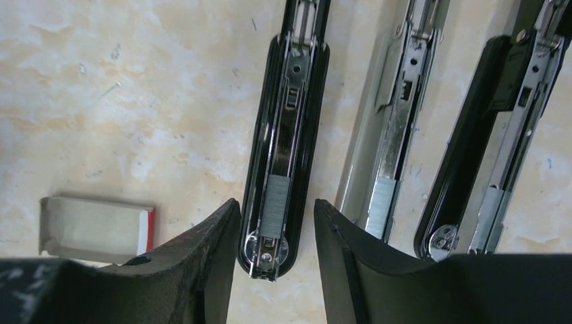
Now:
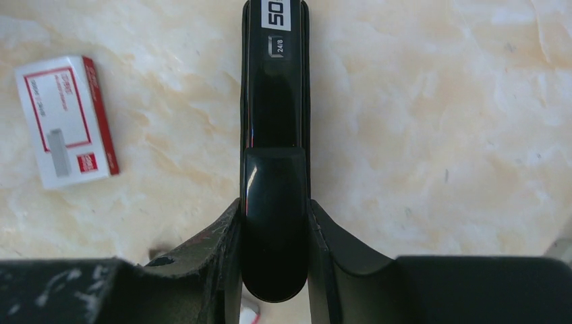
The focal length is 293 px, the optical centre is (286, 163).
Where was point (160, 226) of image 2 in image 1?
[46, 177]
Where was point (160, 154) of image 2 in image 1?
[15, 117]
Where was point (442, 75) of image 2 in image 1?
out of view
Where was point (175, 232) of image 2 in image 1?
[59, 176]
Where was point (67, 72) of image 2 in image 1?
out of view
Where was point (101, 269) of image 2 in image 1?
on the gripper
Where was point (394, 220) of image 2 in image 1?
[227, 83]
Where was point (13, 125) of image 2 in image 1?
out of view
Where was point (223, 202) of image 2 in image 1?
[84, 134]
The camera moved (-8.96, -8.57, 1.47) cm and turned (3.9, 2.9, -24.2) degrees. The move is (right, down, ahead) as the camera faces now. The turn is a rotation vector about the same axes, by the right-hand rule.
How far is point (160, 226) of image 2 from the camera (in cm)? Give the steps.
Match in image 1: (46, 177)
Lens distortion: small
With the camera's turn undone = (46, 177) rotated by (-3.9, -2.9, 24.2) degrees = (34, 91)
Shift in y = 91 - 226 = -135 px
Pixels from centre = 91 - 163 = -72 px
Depth = (focal length * move down - pixels from centre * move ahead) / shift = (293 * (-8.57) - (-72) * 1.47) / (-135) = (-2511.01 - (-105.84)) / (-135) = -2405.17 / (-135) = 17.8 cm
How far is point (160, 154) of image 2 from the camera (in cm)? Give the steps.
Match in image 1: (15, 117)
Lens distortion: small
With the camera's turn undone = (15, 117) rotated by (-3.9, -2.9, 24.2) degrees = (33, 23)
Shift in y = 23 - 154 = -131 px
Pixels from centre = 23 - 163 = -140 px
Depth = (focal length * move down - pixels from centre * move ahead) / shift = (293 * (-8.57) - (-140) * 1.47) / (-131) = (-2511.01 - (-205.8)) / (-131) = -2305.21 / (-131) = 17.6 cm
